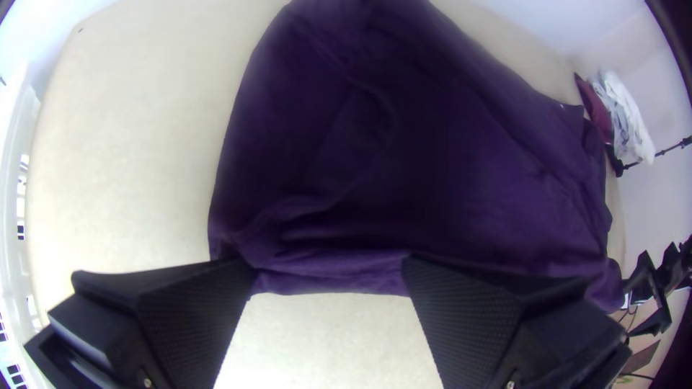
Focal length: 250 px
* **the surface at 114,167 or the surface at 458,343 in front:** The surface at 458,343
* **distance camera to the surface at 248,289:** 9.8cm
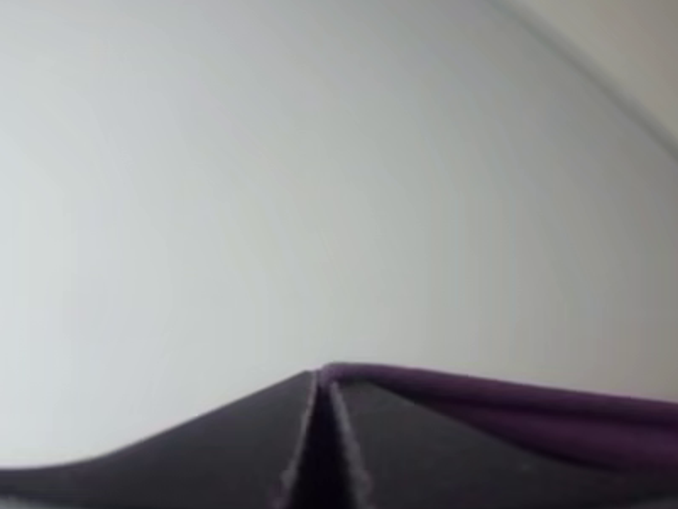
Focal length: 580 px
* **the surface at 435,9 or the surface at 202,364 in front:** The surface at 202,364
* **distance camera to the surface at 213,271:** 70.7cm
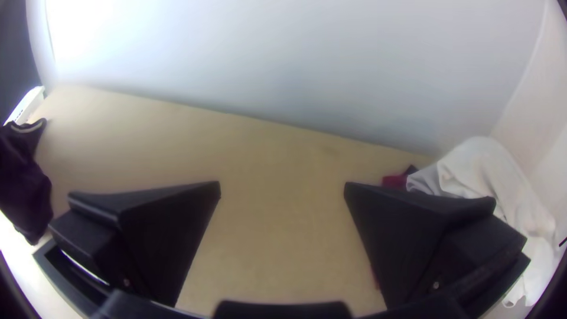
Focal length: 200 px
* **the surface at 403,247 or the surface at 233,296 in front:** The surface at 403,247
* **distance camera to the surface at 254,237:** 22.4cm
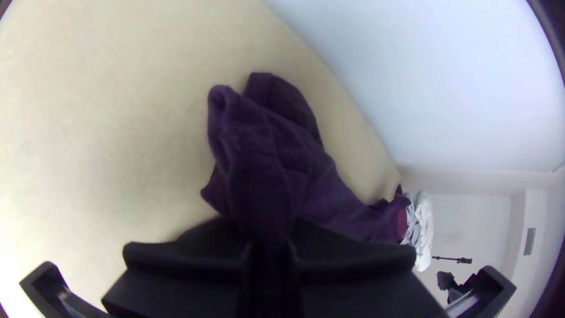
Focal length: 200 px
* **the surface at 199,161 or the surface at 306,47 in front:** The surface at 199,161
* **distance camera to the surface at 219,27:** 13.2cm
